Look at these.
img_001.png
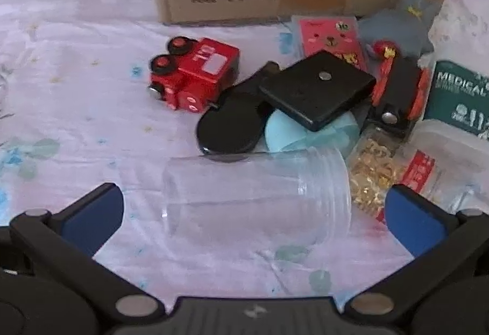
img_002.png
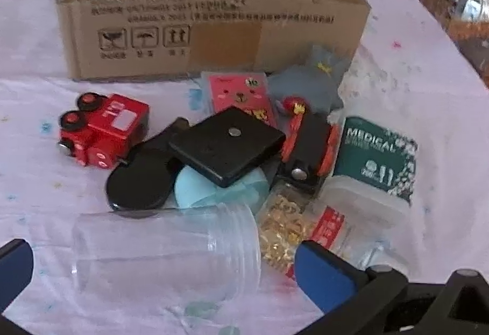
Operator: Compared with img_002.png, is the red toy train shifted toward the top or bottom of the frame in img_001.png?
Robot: top
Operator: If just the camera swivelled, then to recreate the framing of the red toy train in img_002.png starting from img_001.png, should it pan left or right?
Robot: right
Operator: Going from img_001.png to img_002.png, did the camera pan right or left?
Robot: right
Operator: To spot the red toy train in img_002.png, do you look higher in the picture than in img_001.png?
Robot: no
